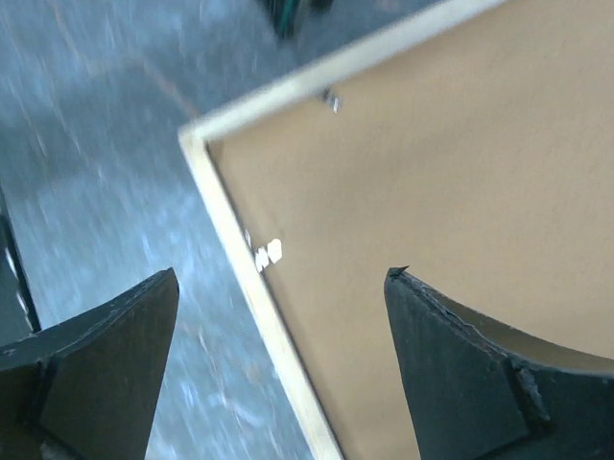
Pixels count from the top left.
Where along the depth axis is the spot at [319, 212], counting from the camera? Use centimetres. Round it. Number only.
29
What distance is there between the spot at [319, 212] and the spot at [190, 153]? Use centimetres. Round it. Number only.
10
Camera distance of the spot at [219, 291]? Use centimetres. Round it. Number only.
28
